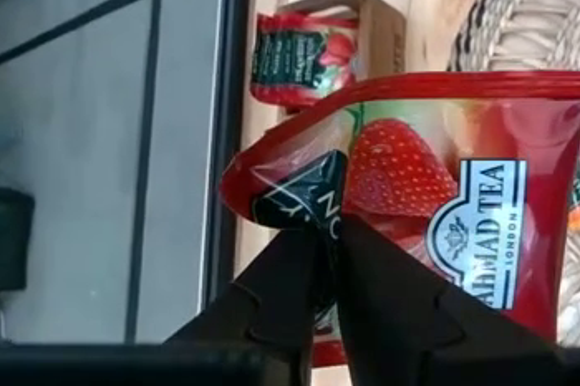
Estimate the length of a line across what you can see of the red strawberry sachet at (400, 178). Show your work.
Physical size ~ 6.3 cm
Edges: (241, 153), (567, 206)
Apparent size = sqrt((567 - 241)**2 + (206 - 153)**2) = 330 px
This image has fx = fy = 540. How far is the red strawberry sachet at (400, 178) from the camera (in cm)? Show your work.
Distance from the camera = focal length * physical size / apparent size = 540 * 6.3 / 330 = 10.3 cm
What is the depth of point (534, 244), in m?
0.10
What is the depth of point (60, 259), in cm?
242.8
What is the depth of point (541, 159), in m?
0.10
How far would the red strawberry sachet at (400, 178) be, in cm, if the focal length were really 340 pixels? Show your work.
Distance from the camera = focal length * physical size / apparent size = 340 * 6.3 / 330 = 6.5 cm
